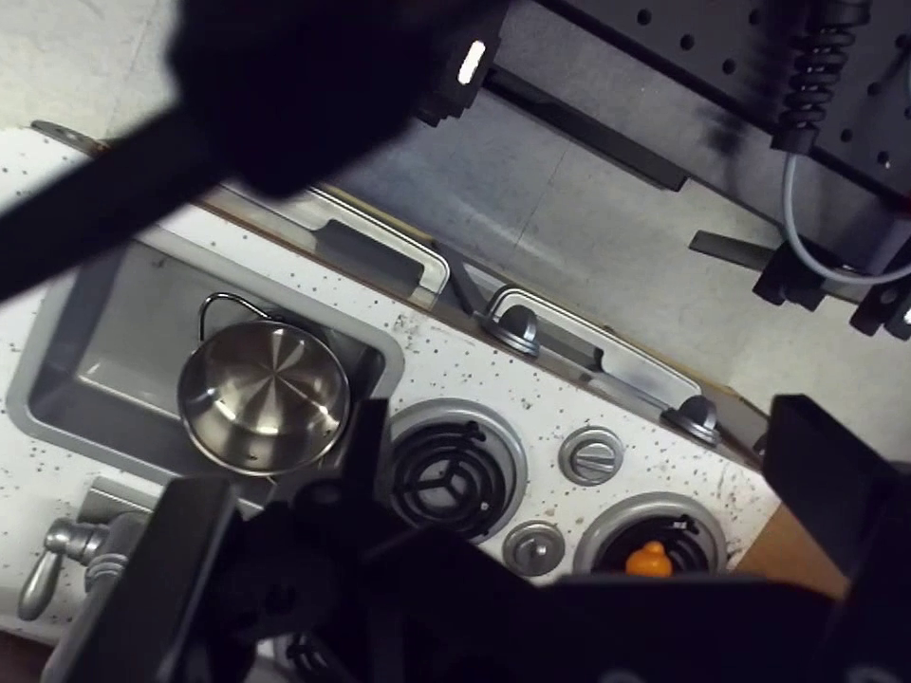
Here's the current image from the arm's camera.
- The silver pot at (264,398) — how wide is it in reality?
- I'd say 13.2 cm.
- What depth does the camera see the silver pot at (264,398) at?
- 55.5 cm from the camera.
